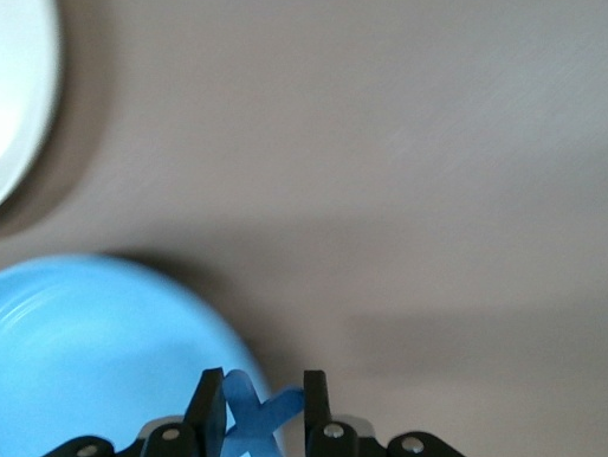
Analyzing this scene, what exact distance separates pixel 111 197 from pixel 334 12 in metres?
0.15

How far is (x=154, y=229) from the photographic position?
24.0cm

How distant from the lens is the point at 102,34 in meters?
0.23

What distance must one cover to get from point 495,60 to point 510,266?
0.10 meters

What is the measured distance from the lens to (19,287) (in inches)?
9.03

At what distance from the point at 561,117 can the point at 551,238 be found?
5.7 centimetres

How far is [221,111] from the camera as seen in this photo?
0.756ft

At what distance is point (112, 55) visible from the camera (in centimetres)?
23.3

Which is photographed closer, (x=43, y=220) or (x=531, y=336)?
(x=531, y=336)

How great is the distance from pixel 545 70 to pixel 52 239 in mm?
264

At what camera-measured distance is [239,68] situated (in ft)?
0.75

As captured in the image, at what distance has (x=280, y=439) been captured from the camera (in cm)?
23.6

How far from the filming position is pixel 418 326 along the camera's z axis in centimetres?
23.0

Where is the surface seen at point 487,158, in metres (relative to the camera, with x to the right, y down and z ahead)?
(0.087, -0.033, 0.219)

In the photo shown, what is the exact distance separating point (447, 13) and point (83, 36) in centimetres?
18.4

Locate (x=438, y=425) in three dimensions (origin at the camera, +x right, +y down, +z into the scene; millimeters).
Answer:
(68, 100, 233)

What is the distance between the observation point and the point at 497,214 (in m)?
0.22

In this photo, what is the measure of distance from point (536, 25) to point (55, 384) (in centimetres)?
30.4

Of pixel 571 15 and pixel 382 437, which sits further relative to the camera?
pixel 382 437

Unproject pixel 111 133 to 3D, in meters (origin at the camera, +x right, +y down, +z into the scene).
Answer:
(-0.101, -0.050, 0.237)

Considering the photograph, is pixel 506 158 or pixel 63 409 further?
pixel 63 409
